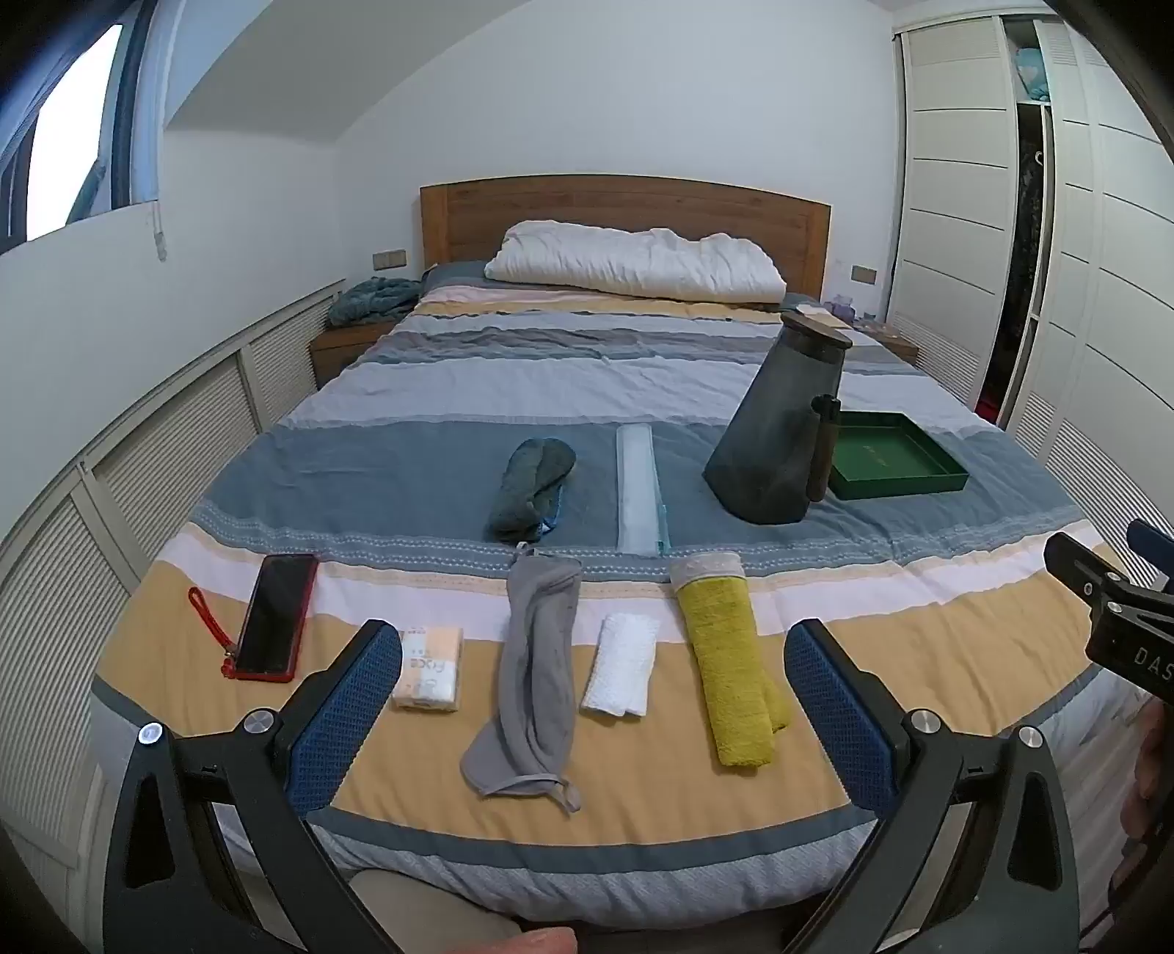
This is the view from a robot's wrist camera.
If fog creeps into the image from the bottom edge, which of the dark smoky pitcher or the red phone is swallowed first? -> The red phone.
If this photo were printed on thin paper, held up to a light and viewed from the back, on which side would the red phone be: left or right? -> Right.
